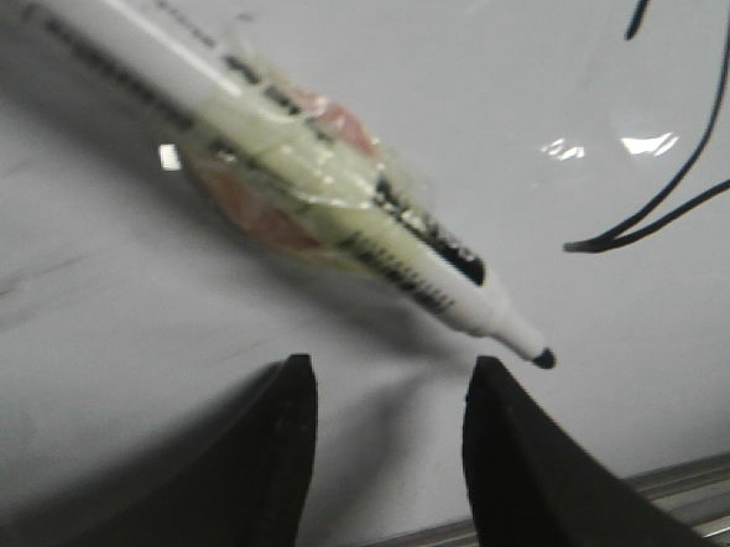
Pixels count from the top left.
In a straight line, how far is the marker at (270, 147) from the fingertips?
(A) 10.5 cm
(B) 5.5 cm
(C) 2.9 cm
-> B
